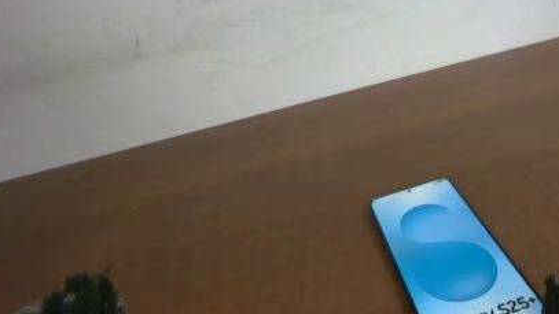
<question>closer one? pixel (95, 272) / pixel (118, 84)</question>
<answer>Looks like pixel (95, 272).</answer>
<question>please estimate depth for pixel (504, 37)</question>
<answer>It's 0.598 m away.</answer>
<question>Estimate the camera's range to pixel (197, 66).</question>
<answer>Maybe 0.611 m.</answer>
<question>I need the actual distance from pixel (496, 74) to pixel (257, 135), not the on-screen one.</question>
<answer>0.325 m</answer>
